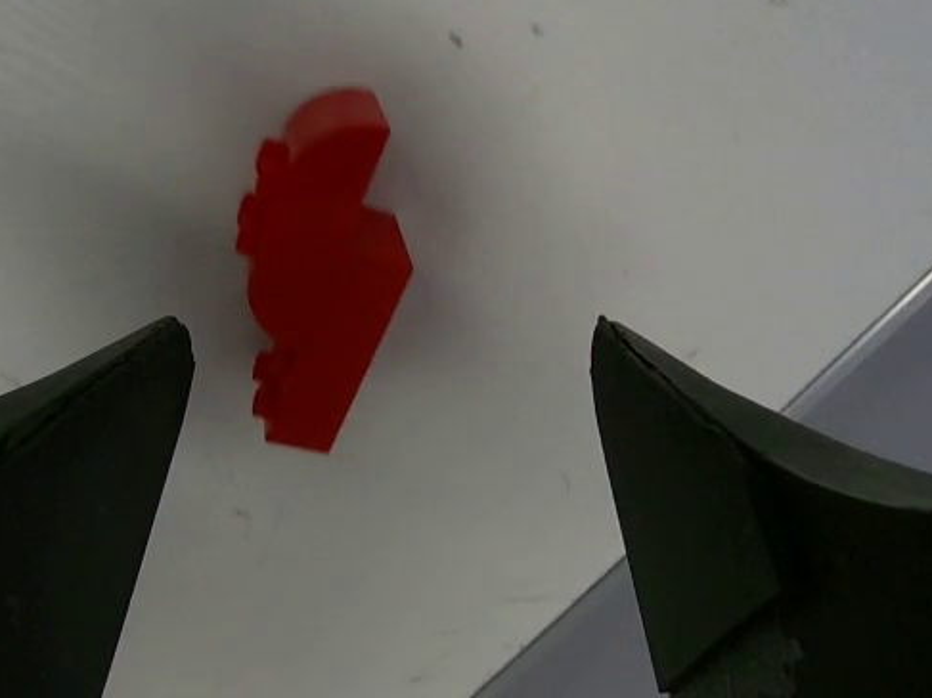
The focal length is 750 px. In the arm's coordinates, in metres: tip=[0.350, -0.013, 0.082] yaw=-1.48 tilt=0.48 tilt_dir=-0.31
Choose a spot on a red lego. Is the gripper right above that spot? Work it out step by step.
Red lego: pixel (330, 257)
Where the gripper would land: (364, 248)
Offset right in the picture ≈ -0.009 m
Offset up in the picture ≈ -0.002 m
Picture right, in the arm's axes = (cos(yaw), sin(yaw)) = (cos(-1.48), sin(-1.48)) = (0.091, -0.996)
Picture up, in the arm's axes = (-sin(yaw), cos(yaw)) = (0.996, 0.091)
Move = offset right × picture right + offset up × picture up = -0.009 × (0.091, -0.996) + (-0.002) × (0.996, 0.091) = (-0.003, 0.009) m
Target = tip + move = (0.350, -0.013) + (-0.003, 0.009) = (0.347, -0.004) m
Length of the move = √((-0.003)² + 0.009²) = 0.009 m
Lined up (within 0.02 m)? 0.009 < 0.02, so yes
